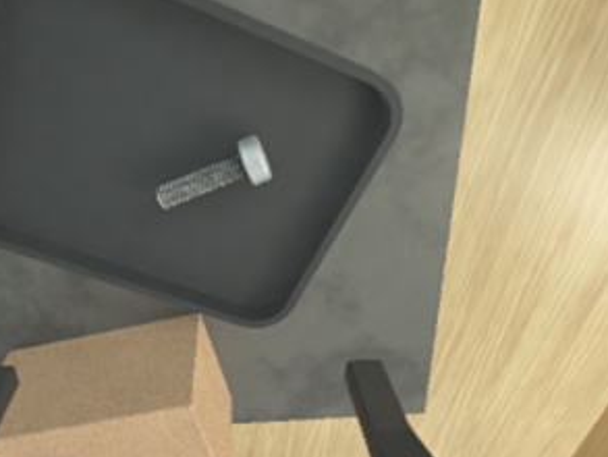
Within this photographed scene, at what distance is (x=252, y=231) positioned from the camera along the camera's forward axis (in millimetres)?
246

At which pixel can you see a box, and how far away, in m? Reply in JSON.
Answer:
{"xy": [115, 420], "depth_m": 0.215}

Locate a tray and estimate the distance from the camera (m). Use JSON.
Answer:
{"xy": [146, 115], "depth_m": 0.203}

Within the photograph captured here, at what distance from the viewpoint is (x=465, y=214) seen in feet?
0.872

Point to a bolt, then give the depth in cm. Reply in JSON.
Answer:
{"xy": [218, 175], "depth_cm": 20.9}

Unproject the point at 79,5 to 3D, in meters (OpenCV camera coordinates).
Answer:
(-0.099, -0.099, 0.174)

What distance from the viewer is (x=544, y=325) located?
0.317 metres

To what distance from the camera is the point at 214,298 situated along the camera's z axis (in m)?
0.264

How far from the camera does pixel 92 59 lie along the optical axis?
18.6 centimetres

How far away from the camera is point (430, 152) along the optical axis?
9.53 inches

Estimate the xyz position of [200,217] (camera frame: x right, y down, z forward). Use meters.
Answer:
(-0.058, -0.007, 0.237)

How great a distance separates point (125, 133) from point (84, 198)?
0.045 metres

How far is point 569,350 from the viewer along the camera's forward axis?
1.086 feet

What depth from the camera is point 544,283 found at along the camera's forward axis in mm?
299
